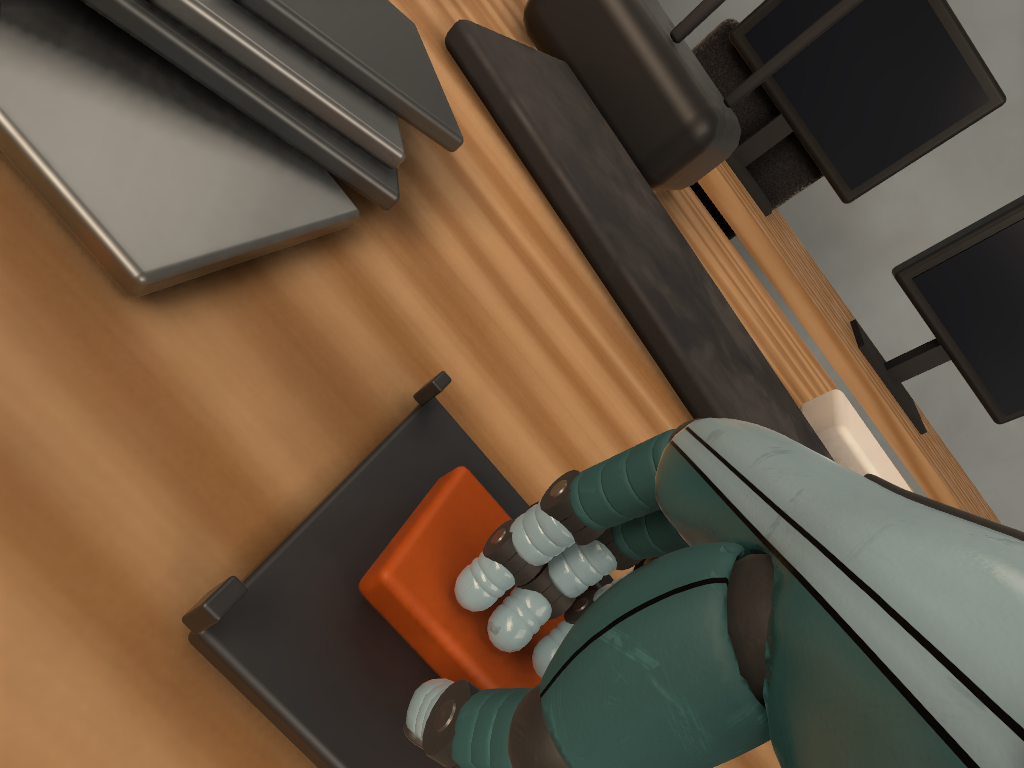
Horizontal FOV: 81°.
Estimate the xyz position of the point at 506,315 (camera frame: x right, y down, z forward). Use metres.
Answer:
(-0.003, -0.034, 0.295)

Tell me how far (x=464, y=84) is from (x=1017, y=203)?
1294 mm

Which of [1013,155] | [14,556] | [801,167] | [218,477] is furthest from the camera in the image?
[1013,155]

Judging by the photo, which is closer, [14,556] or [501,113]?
[14,556]

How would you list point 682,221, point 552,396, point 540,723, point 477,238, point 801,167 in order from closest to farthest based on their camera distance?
1. point 540,723
2. point 552,396
3. point 477,238
4. point 682,221
5. point 801,167

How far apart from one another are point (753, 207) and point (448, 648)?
4.168ft

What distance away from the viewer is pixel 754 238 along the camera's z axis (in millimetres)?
1157

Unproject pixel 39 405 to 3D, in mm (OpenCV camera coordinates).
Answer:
(-105, 5, 133)

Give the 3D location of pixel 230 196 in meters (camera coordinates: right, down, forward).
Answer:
(-0.089, -0.060, 0.190)

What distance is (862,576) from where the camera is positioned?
0.06 metres

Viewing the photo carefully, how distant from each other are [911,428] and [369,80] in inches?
56.34

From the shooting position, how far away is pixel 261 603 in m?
0.14

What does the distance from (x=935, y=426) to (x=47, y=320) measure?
2.71 m

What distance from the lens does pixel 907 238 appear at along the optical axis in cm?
200.6

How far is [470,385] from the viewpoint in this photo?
24.7cm

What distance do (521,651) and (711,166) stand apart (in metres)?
0.59

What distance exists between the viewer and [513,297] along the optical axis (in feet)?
1.01

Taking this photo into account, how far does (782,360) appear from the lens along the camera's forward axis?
68.3 centimetres

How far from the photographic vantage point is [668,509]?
0.335ft

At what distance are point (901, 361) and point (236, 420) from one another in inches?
61.31

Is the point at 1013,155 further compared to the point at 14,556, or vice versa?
the point at 1013,155

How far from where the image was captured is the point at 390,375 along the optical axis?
0.711ft

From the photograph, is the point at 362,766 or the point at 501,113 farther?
the point at 501,113
